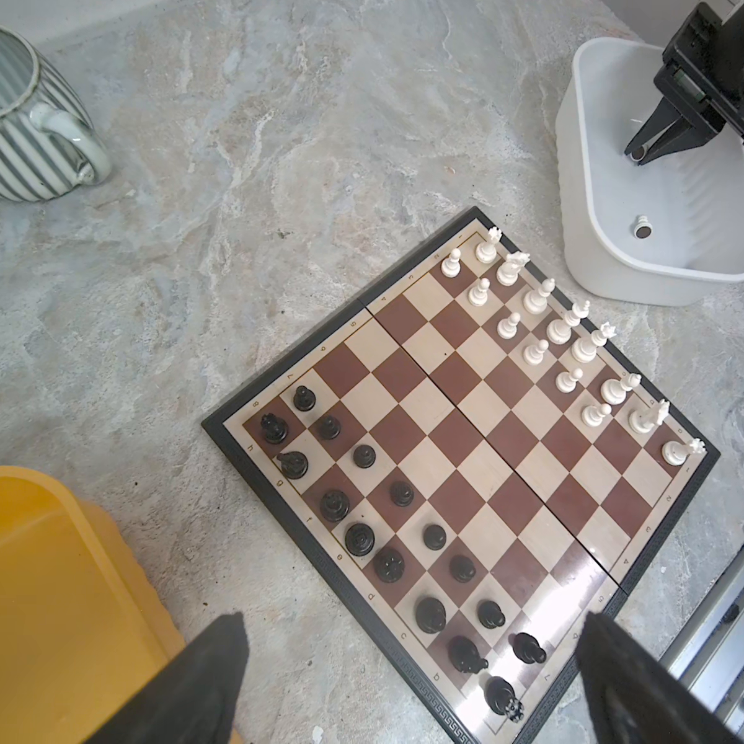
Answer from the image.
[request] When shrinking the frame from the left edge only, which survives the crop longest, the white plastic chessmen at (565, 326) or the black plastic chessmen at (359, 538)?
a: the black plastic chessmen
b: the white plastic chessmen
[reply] b
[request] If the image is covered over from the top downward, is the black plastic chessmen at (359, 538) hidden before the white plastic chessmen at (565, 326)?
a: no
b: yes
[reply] a
